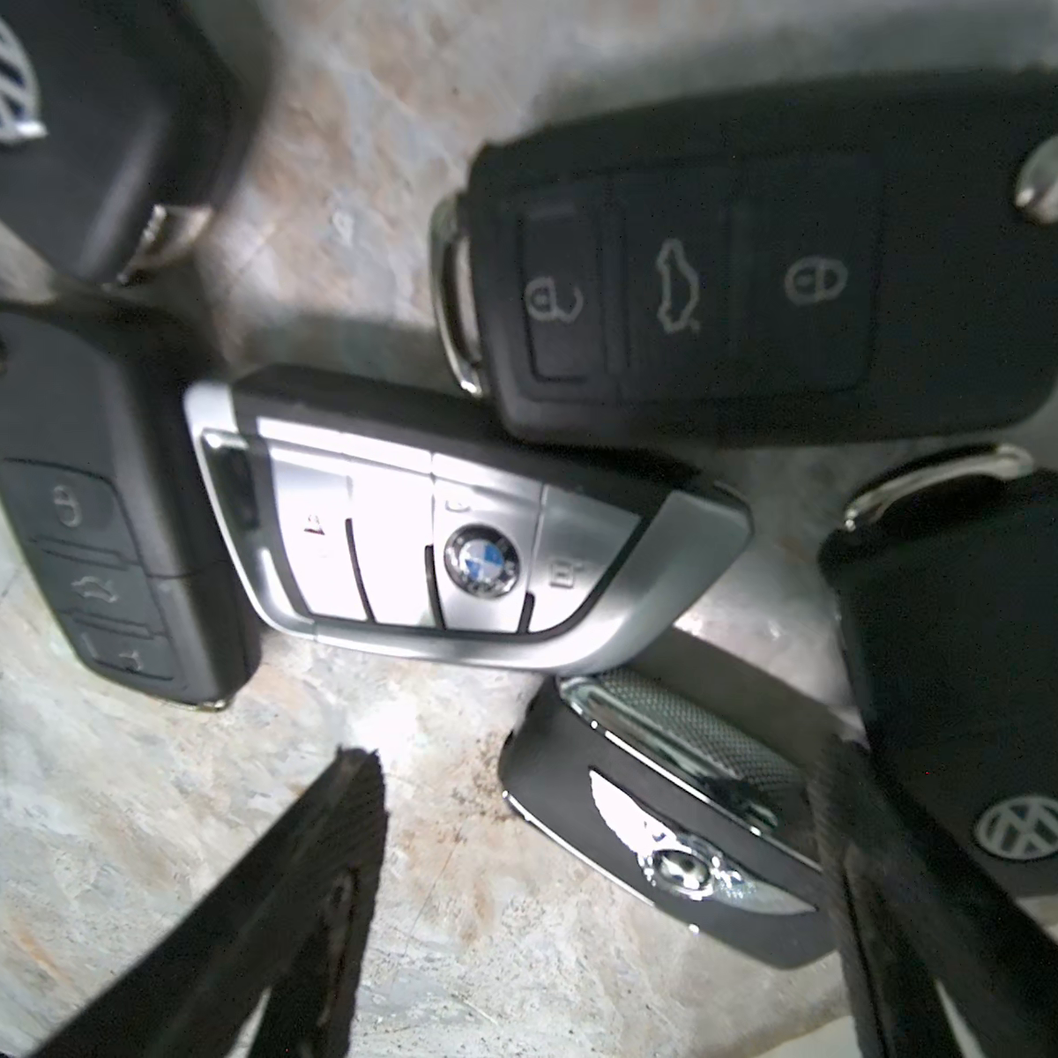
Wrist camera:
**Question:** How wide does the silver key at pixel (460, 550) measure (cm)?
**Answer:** Approximately 3.7cm.

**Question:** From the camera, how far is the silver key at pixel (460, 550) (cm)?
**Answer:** It's roughly 8.4cm from the lens.

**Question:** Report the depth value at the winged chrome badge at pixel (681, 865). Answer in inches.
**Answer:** Close to 3.9in.

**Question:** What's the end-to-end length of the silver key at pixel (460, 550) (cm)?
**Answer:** Probably 7.4cm.

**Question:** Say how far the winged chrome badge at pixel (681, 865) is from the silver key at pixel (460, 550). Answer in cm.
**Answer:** Roughly 6.2cm.

